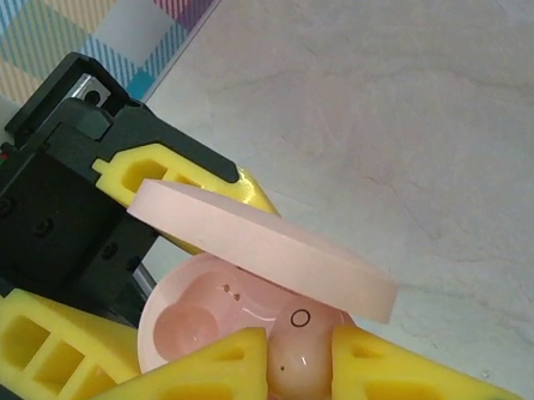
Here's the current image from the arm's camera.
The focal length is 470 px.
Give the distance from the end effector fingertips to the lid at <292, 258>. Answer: Distance is 1.0 in.
